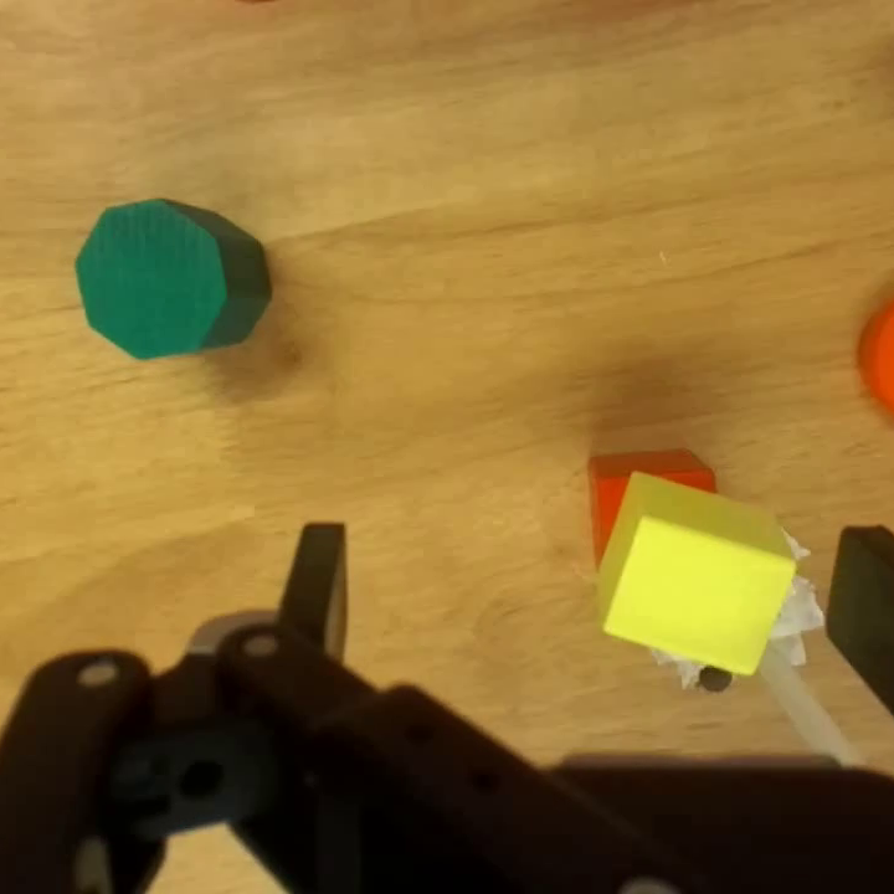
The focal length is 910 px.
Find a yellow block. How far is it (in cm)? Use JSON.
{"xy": [697, 563], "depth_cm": 18.8}
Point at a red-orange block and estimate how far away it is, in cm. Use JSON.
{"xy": [669, 463], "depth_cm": 23.0}
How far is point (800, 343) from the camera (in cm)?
24.2
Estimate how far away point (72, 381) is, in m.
0.266
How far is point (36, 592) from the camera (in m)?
0.279
